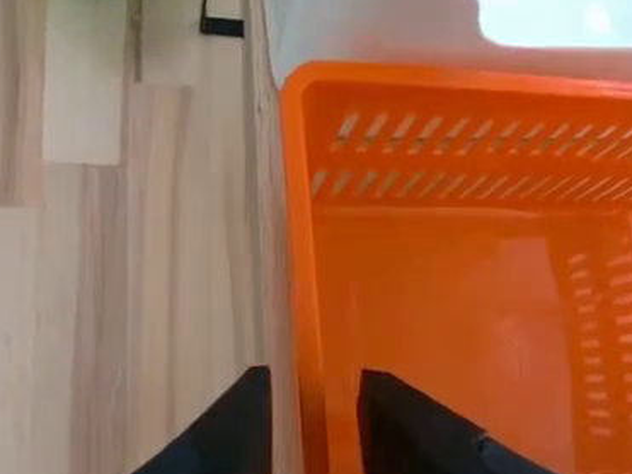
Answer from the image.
lateral offset of the orange basket at (510, 287) from the gripper fingers? In millimeters, please. Use a full sentence. If something is missing from the image, reply None.
For the fingers to line up with the orange basket at (510, 287), the hand should shift 75 mm right.
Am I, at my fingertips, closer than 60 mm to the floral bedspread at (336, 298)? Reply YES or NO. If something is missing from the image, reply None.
None
